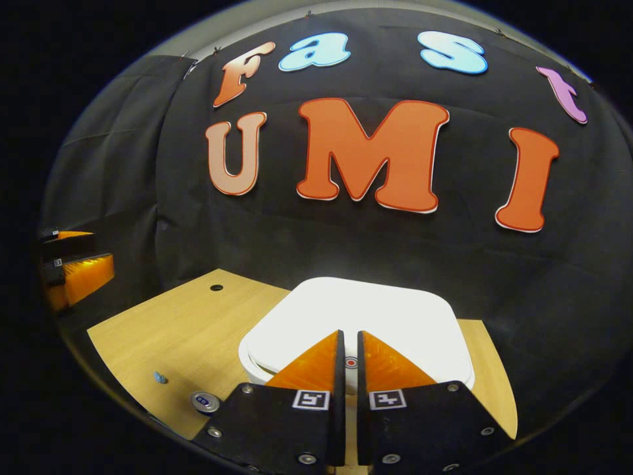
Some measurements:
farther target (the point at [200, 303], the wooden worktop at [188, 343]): the point at [200, 303]
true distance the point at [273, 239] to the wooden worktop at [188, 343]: 456 mm
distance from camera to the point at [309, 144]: 479 mm
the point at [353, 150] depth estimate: 441 mm
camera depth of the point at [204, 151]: 648 mm
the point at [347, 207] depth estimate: 515 mm
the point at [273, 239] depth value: 674 mm
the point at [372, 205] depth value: 484 mm
